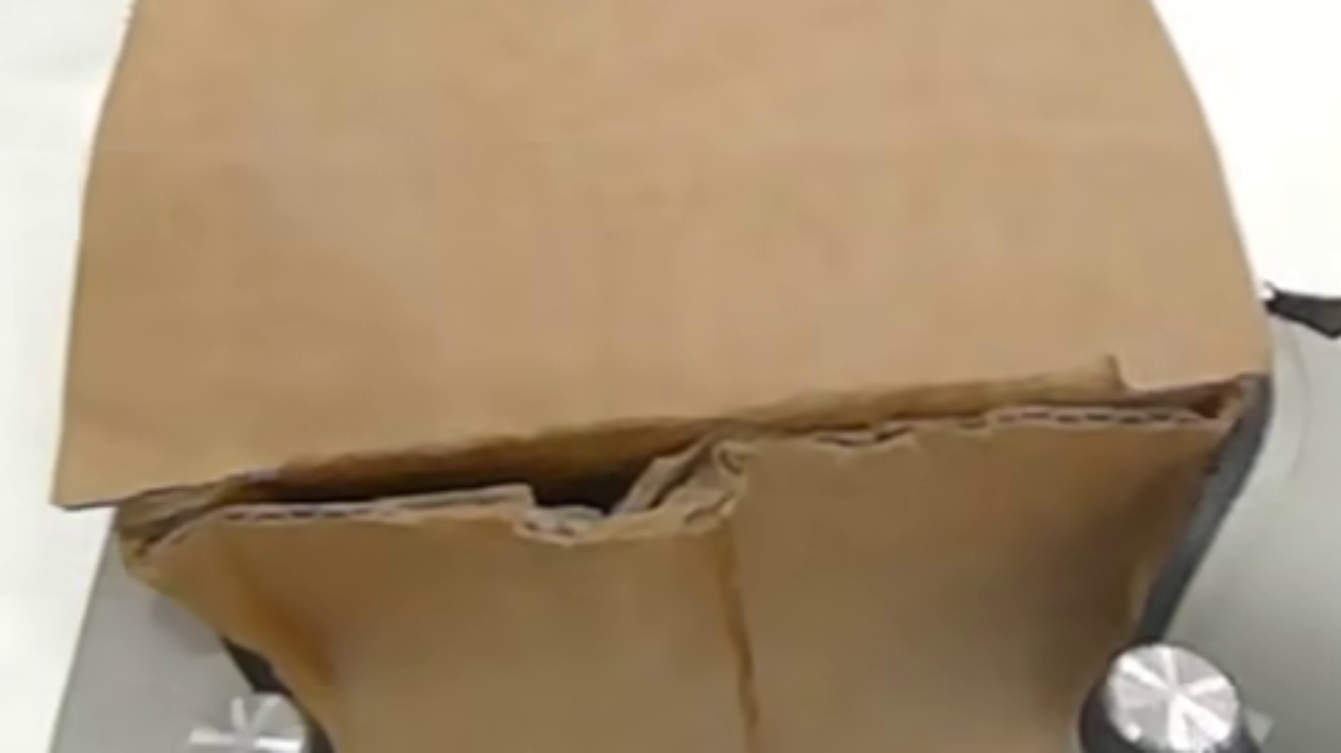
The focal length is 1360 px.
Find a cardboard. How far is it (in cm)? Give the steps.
Position in the image: (664, 283)
Edge pixels: (71, 362), (1246, 267)
Size in pixels = √((1246 − 71)² + (362 − 267)²) = 1179 px
True size ≈ 8.4 cm
Depth = focal length × true size ÷ size in pixels = 1360 × 8.4 ÷ 1179 = 9.7 cm
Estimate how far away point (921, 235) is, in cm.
9.8
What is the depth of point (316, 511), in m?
0.094
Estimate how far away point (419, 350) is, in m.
0.095
